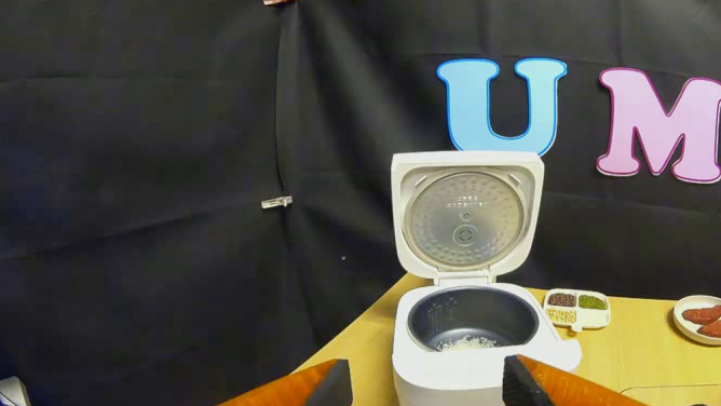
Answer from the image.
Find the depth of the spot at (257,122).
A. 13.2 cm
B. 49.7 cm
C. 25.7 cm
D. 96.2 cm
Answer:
D
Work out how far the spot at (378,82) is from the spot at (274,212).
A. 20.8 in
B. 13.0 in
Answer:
A
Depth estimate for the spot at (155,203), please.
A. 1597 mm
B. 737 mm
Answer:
B
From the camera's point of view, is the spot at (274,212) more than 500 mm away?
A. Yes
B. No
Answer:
A
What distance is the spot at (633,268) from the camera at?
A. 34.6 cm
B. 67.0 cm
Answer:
B
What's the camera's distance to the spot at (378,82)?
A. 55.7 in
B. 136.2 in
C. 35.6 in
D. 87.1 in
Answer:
C
